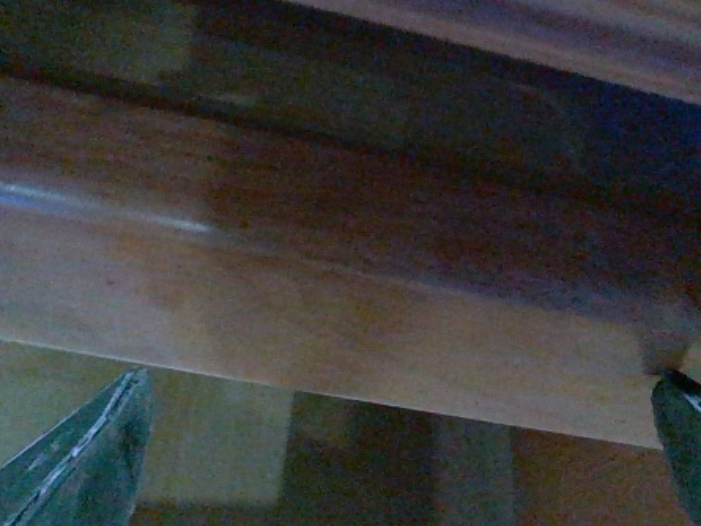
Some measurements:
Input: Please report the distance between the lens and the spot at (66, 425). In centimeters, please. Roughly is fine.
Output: ~8 cm
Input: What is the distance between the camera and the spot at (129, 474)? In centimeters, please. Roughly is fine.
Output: ~9 cm
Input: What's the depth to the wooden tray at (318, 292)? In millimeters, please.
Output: ~87 mm
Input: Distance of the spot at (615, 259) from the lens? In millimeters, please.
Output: ~94 mm
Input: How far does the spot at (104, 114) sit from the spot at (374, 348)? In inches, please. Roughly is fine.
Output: ~2 in
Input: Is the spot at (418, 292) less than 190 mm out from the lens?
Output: Yes
